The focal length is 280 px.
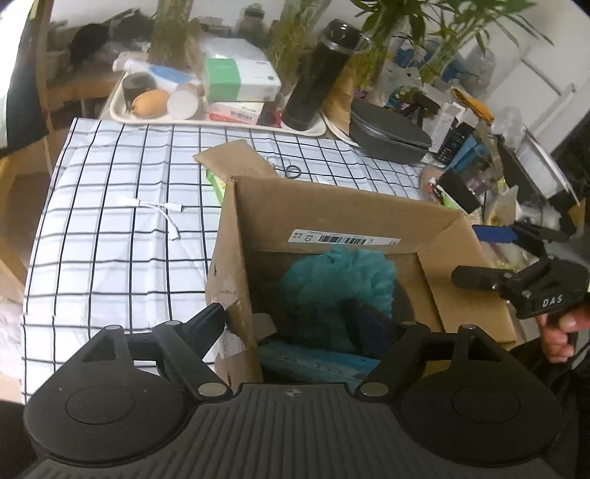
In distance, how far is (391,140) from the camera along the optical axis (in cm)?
52.1

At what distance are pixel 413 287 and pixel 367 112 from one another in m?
0.415

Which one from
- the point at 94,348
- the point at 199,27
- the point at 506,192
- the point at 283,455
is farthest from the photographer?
the point at 506,192

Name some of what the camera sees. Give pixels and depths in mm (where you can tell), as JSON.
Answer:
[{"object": "white cable", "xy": [158, 208]}, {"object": "teal mesh bath pouf", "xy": [331, 291]}, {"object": "checked tablecloth", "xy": [111, 228], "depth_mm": 282}, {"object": "open cardboard box", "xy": [331, 206], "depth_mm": 217}, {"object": "flat blue packet", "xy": [313, 363]}]

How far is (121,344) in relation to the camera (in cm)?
7.6

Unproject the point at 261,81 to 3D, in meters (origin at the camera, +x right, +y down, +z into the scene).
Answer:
(-0.056, -0.291, 0.422)

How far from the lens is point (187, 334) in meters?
0.099

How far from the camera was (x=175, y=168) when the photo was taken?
366mm

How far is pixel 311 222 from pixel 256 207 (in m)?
0.052

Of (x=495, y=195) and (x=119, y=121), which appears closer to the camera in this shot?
(x=119, y=121)

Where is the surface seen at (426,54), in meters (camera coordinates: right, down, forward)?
(0.577, -0.831, 0.866)

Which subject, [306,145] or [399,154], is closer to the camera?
[306,145]

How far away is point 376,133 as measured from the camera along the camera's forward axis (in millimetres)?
506

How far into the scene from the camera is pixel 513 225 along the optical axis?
0.230m

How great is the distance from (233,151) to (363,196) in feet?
0.849

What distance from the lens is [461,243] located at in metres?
0.271

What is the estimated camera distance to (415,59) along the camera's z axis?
89.9 cm

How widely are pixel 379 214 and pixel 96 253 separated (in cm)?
31.1
